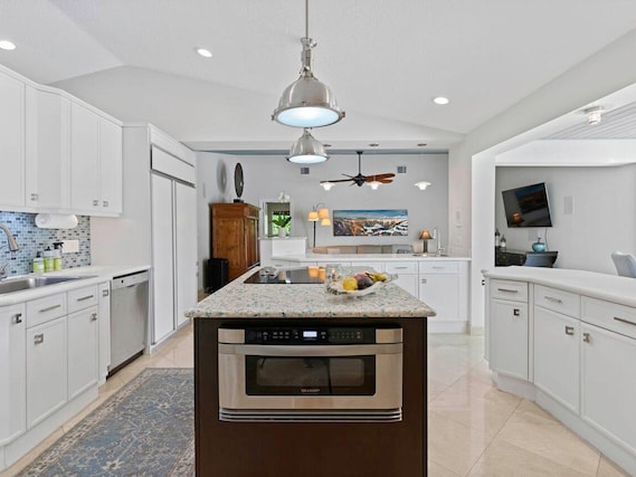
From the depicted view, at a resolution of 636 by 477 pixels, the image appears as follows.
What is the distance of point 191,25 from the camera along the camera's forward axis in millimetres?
3178

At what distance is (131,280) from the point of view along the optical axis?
349cm

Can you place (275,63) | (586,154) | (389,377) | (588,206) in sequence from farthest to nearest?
(588,206) > (586,154) > (275,63) > (389,377)

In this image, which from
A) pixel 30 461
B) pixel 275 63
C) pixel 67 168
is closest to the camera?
pixel 30 461

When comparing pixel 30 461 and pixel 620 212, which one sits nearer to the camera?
pixel 30 461

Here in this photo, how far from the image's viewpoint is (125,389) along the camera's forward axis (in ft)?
9.92

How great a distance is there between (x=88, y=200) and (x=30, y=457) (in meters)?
1.97

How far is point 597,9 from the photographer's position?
2125 mm

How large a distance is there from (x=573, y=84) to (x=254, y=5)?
2322 millimetres

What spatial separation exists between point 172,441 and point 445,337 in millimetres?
3261

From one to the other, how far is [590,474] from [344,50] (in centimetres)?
314

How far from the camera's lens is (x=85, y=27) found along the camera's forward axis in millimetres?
3435

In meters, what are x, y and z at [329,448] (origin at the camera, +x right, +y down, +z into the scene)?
(0.04, 0.85, 1.58)

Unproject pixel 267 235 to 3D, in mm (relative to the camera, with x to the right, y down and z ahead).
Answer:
(-1188, -78, 9127)

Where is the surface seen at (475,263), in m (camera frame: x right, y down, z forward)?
(1.89, 0.30, 4.72)

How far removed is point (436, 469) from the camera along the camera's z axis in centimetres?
202

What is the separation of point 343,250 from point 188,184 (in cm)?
447

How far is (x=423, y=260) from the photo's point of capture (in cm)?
470

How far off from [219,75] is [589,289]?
3.87 metres

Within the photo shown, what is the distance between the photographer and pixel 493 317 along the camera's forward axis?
3092 mm

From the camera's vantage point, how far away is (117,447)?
2.20 meters

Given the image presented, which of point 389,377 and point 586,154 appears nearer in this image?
point 389,377

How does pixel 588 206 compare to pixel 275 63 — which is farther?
pixel 588 206
